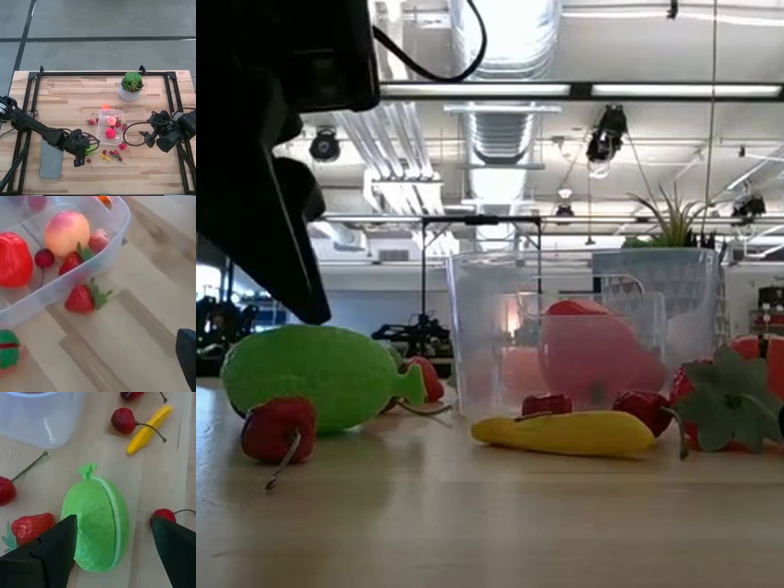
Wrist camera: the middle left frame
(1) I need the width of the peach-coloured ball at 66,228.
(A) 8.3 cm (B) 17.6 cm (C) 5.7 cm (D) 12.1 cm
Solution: C
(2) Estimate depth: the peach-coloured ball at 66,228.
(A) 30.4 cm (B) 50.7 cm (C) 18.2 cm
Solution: A
